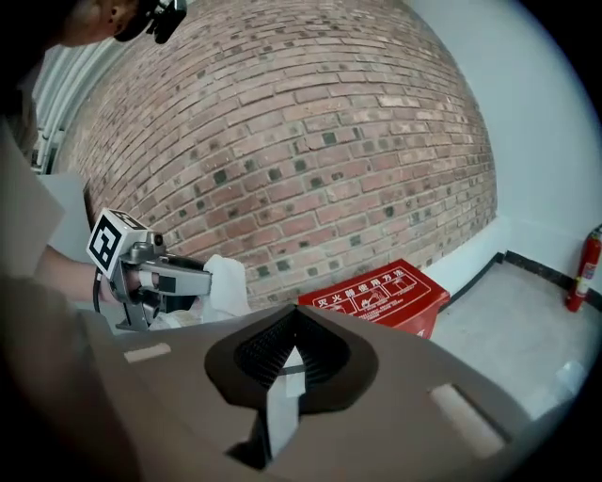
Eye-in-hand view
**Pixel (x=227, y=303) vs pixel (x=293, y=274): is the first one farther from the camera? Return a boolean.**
False

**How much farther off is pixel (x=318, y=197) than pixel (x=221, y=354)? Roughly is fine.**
410 mm.

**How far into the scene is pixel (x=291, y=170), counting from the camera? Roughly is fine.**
426 mm.

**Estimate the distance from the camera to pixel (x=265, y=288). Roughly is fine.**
519 mm.

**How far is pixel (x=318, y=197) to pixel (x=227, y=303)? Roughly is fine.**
391 mm.

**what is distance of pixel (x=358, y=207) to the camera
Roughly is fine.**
465 mm.

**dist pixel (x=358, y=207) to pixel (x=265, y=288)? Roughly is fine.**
452 mm.

